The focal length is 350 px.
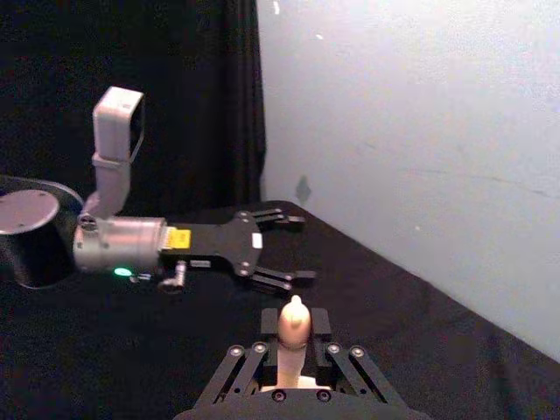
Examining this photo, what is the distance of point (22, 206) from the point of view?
29.8cm

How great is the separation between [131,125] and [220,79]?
71.8 centimetres

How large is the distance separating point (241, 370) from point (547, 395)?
1.192ft

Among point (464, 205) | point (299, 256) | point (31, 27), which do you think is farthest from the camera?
point (31, 27)

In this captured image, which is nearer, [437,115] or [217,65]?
[437,115]

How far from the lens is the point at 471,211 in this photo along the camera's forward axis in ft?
1.45

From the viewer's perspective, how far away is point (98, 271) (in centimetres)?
31.7

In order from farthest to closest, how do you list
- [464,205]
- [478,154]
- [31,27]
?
[31,27]
[464,205]
[478,154]

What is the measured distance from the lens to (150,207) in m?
0.92

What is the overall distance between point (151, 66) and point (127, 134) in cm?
67.9

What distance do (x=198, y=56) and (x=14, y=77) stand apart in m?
0.39

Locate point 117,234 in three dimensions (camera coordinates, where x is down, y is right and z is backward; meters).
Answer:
(0.022, -0.145, -0.311)

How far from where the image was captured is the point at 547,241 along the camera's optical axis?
368mm

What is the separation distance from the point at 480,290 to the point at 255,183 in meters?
0.66

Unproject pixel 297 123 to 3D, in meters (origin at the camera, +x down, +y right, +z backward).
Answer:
(-0.196, 0.045, -0.780)

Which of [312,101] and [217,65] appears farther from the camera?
[217,65]

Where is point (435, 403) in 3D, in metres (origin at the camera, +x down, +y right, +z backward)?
(0.188, 0.152, -0.331)

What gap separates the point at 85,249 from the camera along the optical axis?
304 millimetres

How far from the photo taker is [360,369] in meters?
0.12

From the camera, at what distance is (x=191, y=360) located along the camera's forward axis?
0.38 m

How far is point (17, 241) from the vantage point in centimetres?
28.1

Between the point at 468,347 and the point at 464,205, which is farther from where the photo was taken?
the point at 464,205

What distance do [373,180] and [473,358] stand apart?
0.31 metres
